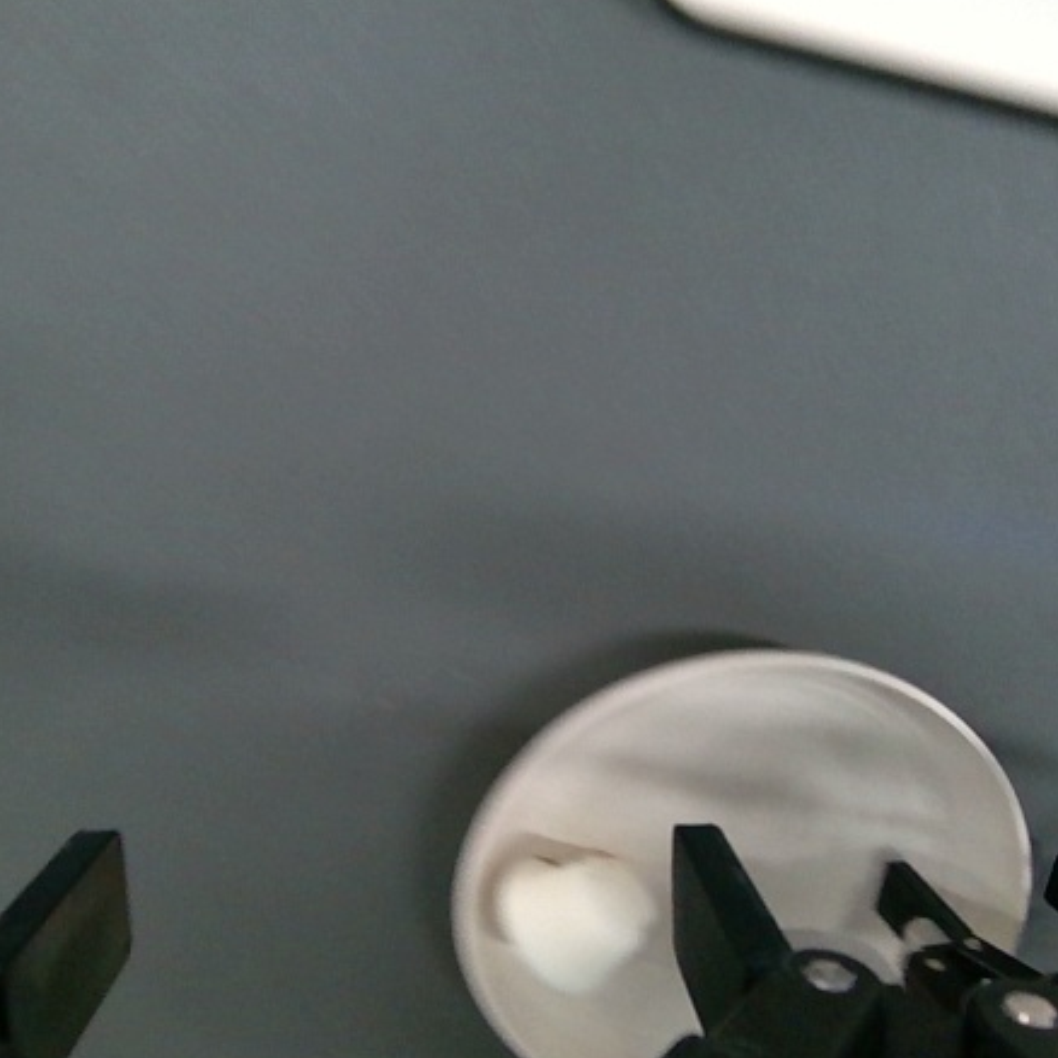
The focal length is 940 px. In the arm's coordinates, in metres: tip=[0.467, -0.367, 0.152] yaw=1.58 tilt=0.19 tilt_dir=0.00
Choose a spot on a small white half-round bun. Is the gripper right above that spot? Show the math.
Small white half-round bun: pixel (576, 916)
Going straight down, the gripper lands at: (431, 589)
Error right in the picture: about 0.050 m
Error up in the picture: about -0.125 m
Picture right, in the arm's axes = (cos(yaw), sin(yaw)) = (cos(1.58), sin(1.58)) = (-0.009, 1.000)
Picture up, in the arm's axes = (-sin(yaw), cos(yaw)) = (-1.000, -0.009)
Move = error right * picture right + error up * picture up = 0.050 * (-0.009, 1.000) + (-0.125) * (-1.000, -0.009) = (0.125, 0.051) m
Target = tip + move = (0.467, -0.367) + (0.125, 0.051) = (0.592, -0.316) m
Length of the move = sqrt(0.125^2 + 0.051^2) = 0.135 m
Lined up (within 0.02 m)? 0.135 >= 0.02, so no
